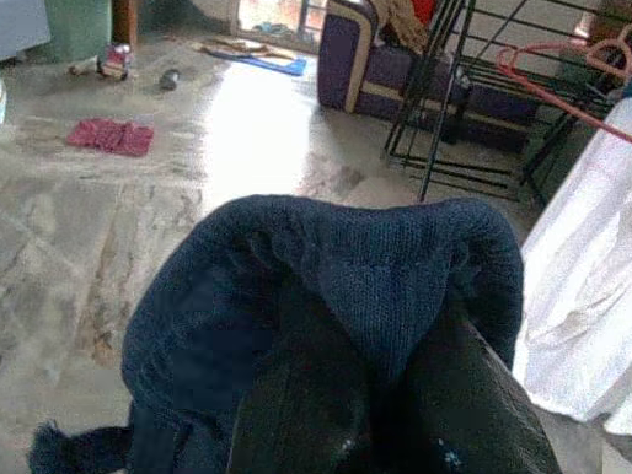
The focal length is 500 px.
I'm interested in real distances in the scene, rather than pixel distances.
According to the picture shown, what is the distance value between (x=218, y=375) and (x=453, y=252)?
0.057 m

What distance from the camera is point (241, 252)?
0.090 meters

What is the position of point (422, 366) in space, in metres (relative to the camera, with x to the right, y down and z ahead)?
(0.013, 0.016, 0.061)

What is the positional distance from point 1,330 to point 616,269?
1.115m

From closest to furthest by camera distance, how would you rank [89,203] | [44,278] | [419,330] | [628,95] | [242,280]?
[419,330], [242,280], [628,95], [44,278], [89,203]

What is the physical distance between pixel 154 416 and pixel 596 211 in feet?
2.989

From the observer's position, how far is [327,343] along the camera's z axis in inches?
2.42

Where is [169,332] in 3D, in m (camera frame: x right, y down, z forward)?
(-0.031, 0.020, 0.105)

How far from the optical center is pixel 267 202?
0.086 metres

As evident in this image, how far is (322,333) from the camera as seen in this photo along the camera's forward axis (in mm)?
63

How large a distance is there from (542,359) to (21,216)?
122.8 centimetres

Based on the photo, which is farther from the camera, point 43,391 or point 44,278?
point 44,278

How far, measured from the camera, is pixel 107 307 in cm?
104.1

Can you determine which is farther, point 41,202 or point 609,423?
point 41,202

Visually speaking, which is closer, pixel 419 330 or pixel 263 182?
pixel 419 330

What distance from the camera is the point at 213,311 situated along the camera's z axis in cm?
9.8

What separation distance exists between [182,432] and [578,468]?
3.466 feet

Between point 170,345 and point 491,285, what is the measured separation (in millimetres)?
66

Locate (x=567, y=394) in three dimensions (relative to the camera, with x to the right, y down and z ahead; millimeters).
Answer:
(488, 307, 940)

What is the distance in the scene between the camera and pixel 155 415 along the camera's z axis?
112mm

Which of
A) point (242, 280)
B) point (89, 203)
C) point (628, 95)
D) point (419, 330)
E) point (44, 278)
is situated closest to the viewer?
point (419, 330)

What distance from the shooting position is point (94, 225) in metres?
1.252

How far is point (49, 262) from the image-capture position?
1116 millimetres
